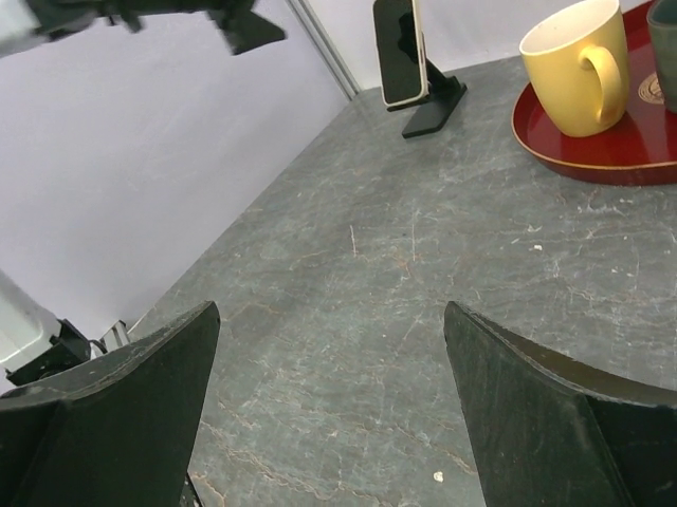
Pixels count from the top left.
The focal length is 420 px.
Less than 200 millimetres from the camera: is that where the point at x=129, y=379 is? True or false?
true

What is the depth value of the point at x=408, y=176? (Unit: millimetres) Just the number.
558

distance camera the point at x=127, y=66
(Unit: millimetres) Just the number.
732

i need the depth for the point at x=450, y=30
(Unit: millimetres) Just the number.
706

